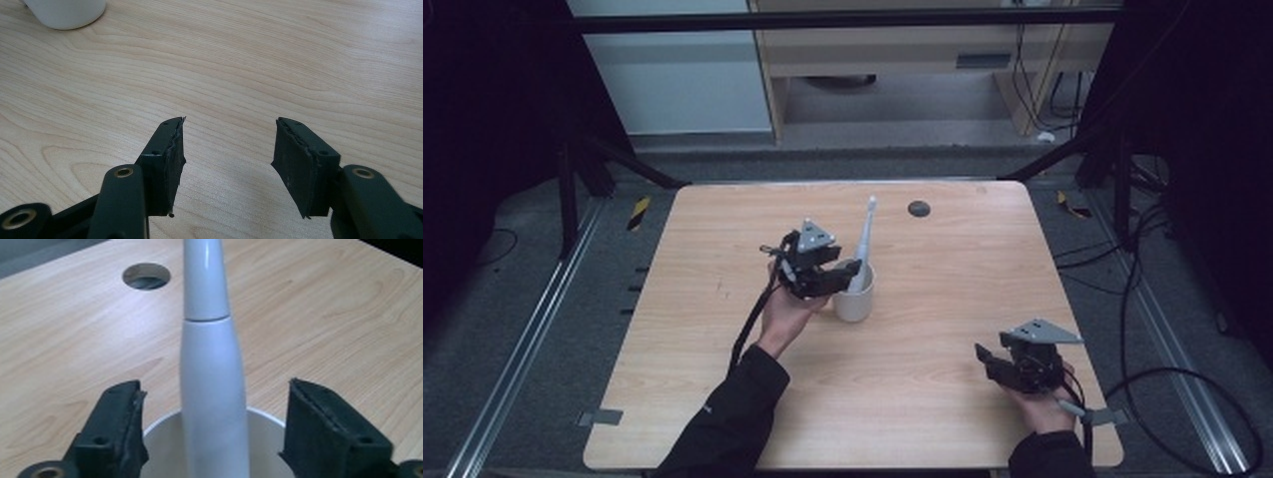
(1) What distance is the toothbrush handle at column 212, row 442 from the camera at?
Solution: 129mm
(2) Would you say pixel column 202, row 369 sits under 210mm away from the camera? (Y/N)
Solution: Y
(3) I'd like to know which is nearer the camera: pixel column 217, row 419 or pixel column 385, row 269.
Solution: Pixel column 217, row 419
(4) Estimate the true distance between pixel column 38, row 257 and the toothbrush handle at column 212, row 442.
Solution: 1570mm
(5) In this picture, how far from the camera is pixel column 219, row 302?
Solution: 117mm
(6) In the actual world, pixel column 385, row 269 is how far from pixel column 202, row 369?
Solution: 383mm
(7) Along the viewing direction, how far away is pixel column 226, row 390?
Solution: 125mm
